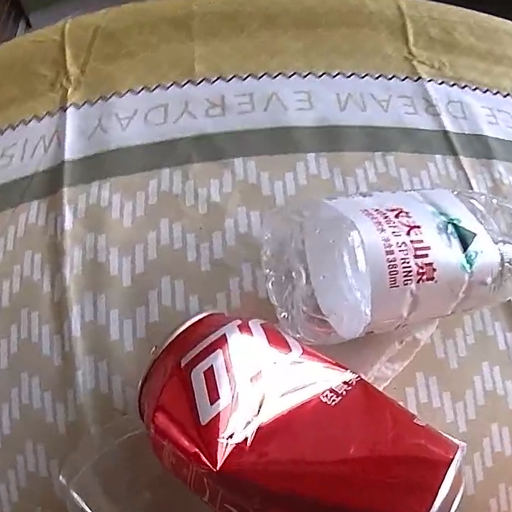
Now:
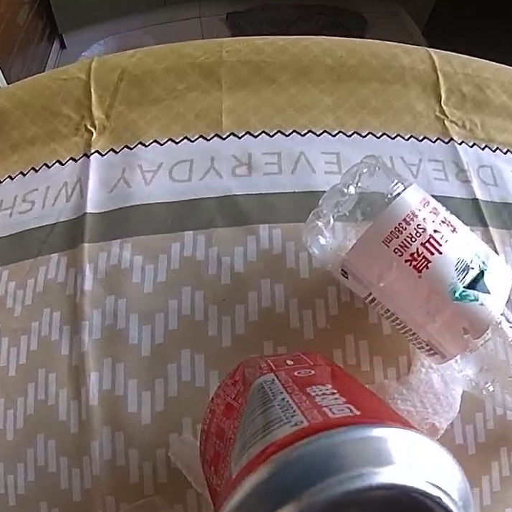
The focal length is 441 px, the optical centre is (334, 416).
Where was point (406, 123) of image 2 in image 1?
[375, 64]
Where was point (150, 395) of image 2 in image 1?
[132, 323]
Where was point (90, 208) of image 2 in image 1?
[68, 155]
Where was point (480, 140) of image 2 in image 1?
[449, 78]
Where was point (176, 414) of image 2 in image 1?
[157, 338]
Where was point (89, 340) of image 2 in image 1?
[70, 275]
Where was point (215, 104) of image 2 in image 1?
[188, 53]
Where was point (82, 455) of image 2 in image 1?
[66, 387]
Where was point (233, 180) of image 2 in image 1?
[207, 121]
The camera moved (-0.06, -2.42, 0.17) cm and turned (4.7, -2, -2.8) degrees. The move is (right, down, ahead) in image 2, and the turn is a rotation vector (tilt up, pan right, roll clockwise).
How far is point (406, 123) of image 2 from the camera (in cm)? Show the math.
Same point in image 1: (375, 64)
Lens distortion: too large to triangulate
Estimated depth ≈ 25.5 cm
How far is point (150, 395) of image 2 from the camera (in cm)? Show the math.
Same point in image 1: (132, 323)
Lens distortion: too large to triangulate
Estimated depth ≈ 20.6 cm
